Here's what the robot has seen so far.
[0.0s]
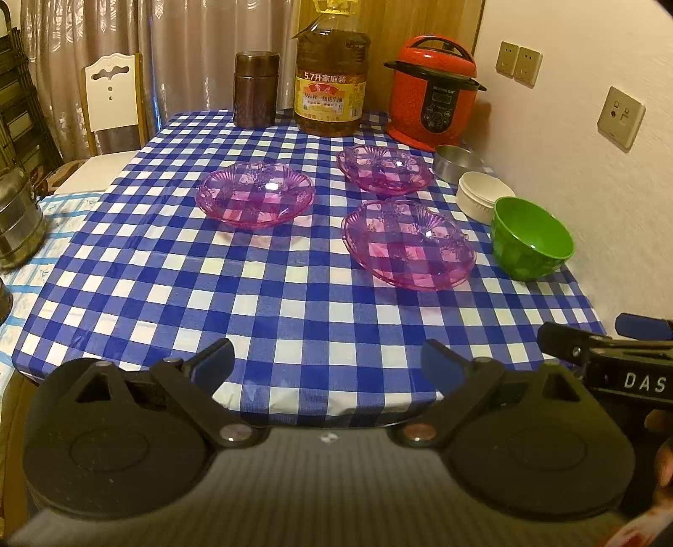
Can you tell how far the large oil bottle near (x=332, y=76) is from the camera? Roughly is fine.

Around 60 centimeters.

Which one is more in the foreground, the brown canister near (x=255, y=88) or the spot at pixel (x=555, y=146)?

The spot at pixel (x=555, y=146).

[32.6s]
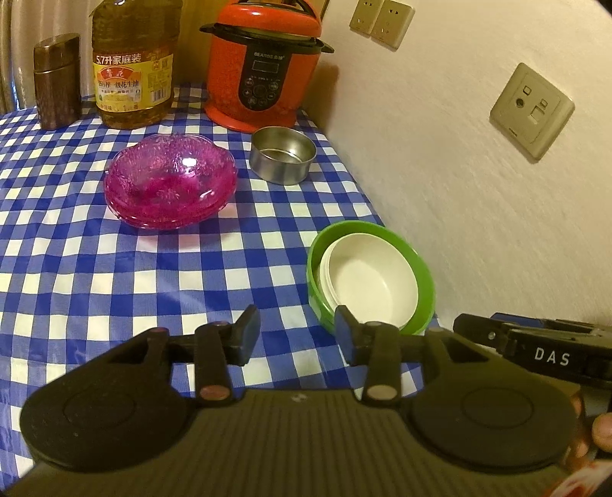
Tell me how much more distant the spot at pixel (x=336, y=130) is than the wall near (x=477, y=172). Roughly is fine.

Around 28 centimeters.

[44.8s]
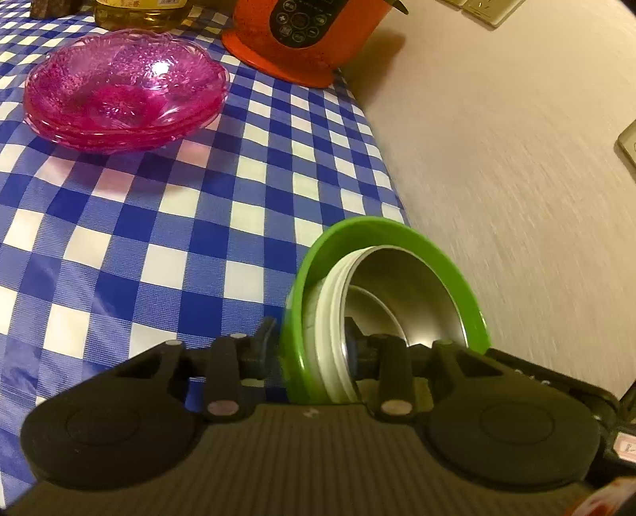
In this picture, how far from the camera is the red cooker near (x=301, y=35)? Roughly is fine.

Around 31 centimeters.

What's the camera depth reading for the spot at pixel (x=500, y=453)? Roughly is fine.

Around 4 centimeters.

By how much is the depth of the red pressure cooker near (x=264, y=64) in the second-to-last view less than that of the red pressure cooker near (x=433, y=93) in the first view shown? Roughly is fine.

18 centimeters.

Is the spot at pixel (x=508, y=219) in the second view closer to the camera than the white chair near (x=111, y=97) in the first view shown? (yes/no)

Yes.

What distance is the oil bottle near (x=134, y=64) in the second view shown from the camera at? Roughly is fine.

Around 36 centimeters.

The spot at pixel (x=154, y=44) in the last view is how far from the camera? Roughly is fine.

Around 22 centimeters.

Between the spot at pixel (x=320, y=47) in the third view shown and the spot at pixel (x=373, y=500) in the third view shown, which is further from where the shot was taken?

The spot at pixel (x=320, y=47) in the third view shown.

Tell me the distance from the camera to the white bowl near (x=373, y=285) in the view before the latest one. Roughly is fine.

Around 34 centimeters.

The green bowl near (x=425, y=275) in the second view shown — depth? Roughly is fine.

Around 31 centimeters.

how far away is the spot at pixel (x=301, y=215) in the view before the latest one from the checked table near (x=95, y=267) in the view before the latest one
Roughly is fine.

Around 30 centimeters.

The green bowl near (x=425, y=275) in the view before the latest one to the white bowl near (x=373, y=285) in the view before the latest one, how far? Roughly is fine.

Around 7 centimeters.

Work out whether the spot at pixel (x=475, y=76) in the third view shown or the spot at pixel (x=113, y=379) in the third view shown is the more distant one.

The spot at pixel (x=475, y=76) in the third view shown.

